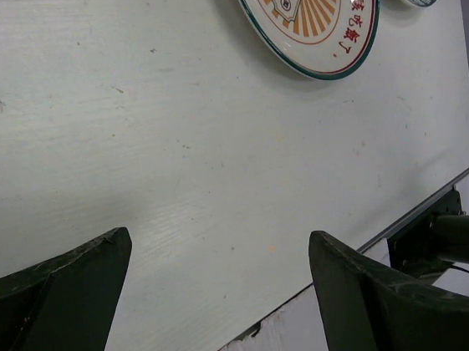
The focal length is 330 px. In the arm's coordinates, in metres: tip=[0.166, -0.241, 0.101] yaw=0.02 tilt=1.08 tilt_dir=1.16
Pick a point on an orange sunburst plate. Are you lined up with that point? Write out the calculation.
Orange sunburst plate: at (323, 34)
Going straight down, the gripper lands at: (143, 230)
Gap right in the image ~ 0.168 m
Gap up in the image ~ 0.182 m
Image right, in the arm's axes = (cos(yaw), sin(yaw)) = (cos(0.02), sin(0.02)) = (1.000, 0.020)
Image up, in the arm's axes = (-sin(yaw), cos(yaw)) = (-0.020, 1.000)
Move = gap right * image right + gap up * image up = 0.168 * (1.000, 0.020) + 0.182 * (-0.020, 1.000) = (0.164, 0.185) m
Goal = tip + move = (0.166, -0.241) + (0.164, 0.185) = (0.330, -0.056) m
Length of the move = sqrt(0.164**2 + 0.185**2) = 0.247 m
Lined up (within 0.02 m)? 0.247 >= 0.02, so no
